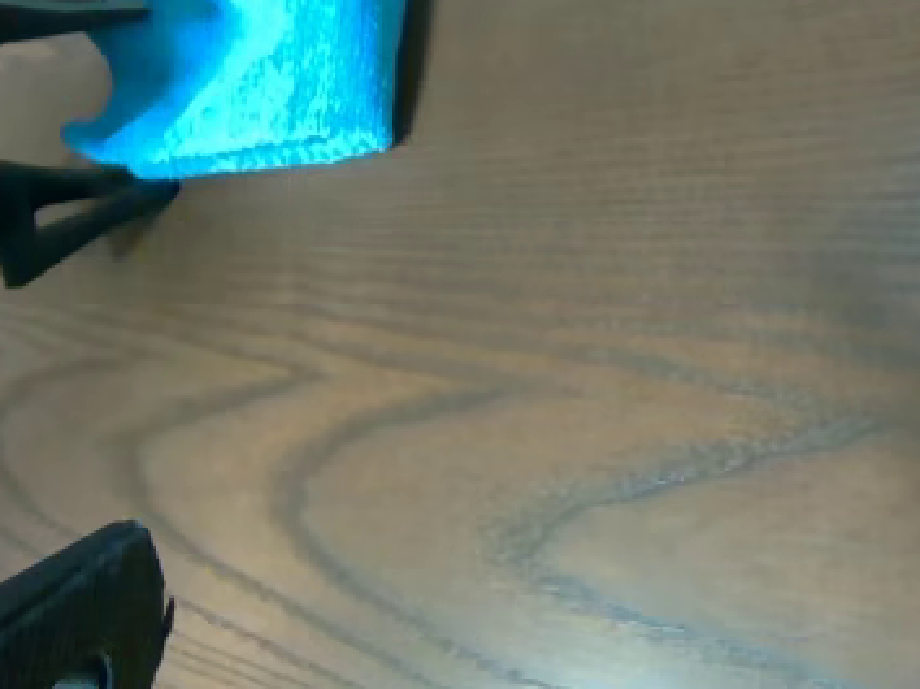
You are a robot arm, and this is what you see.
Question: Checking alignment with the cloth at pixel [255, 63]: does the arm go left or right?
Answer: Left!

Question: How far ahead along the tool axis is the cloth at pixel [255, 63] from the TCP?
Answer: About 26.1 cm, forward only.

